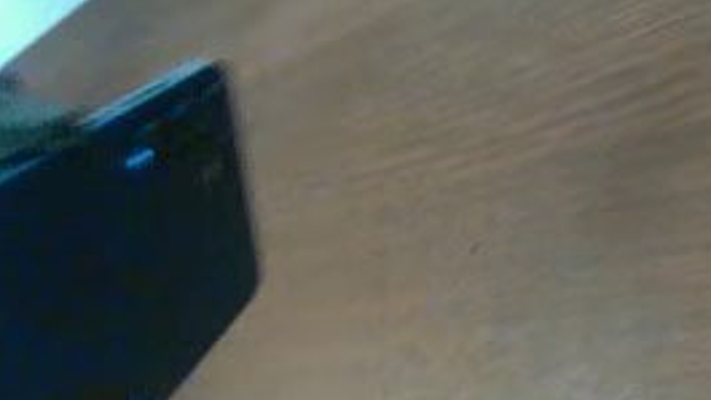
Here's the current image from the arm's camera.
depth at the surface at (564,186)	15 inches
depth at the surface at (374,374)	18 inches
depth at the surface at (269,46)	23 inches
